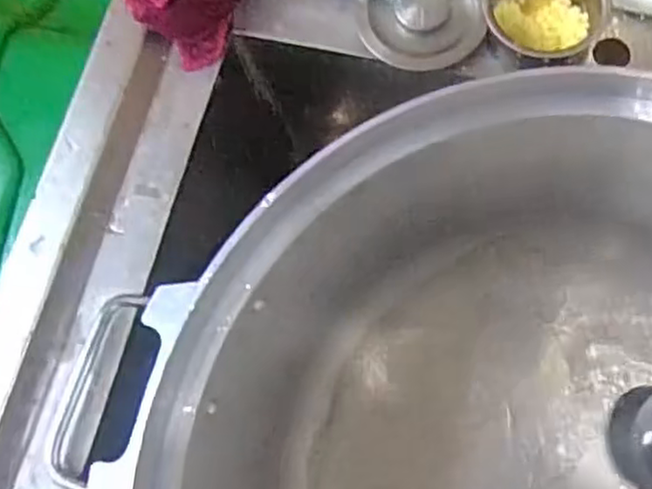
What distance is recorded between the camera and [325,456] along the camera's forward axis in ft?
1.776

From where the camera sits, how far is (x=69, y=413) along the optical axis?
415 millimetres

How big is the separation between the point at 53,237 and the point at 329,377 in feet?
0.754

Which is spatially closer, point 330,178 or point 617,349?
point 330,178

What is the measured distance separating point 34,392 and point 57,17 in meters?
0.345

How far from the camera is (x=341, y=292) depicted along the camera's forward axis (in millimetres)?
564

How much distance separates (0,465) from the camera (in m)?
0.411

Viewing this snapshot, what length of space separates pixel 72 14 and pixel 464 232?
38.7cm

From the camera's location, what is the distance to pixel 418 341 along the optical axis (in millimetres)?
572

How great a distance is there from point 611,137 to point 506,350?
19.7 centimetres

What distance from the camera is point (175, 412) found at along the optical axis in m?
0.394

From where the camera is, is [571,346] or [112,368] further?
[571,346]

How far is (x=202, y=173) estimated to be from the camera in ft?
1.517

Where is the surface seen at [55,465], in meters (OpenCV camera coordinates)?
(-0.145, 0.121, 0.406)

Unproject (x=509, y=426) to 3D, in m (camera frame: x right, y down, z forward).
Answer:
(0.149, 0.148, 0.546)

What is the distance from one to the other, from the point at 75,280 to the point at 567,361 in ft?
1.212

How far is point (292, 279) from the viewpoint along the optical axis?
1.799 feet

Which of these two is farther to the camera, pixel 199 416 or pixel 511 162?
pixel 511 162

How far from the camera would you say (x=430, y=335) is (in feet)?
1.882

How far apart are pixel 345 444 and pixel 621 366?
23.2cm

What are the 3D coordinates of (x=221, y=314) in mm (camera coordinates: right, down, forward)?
(-57, 39, 402)
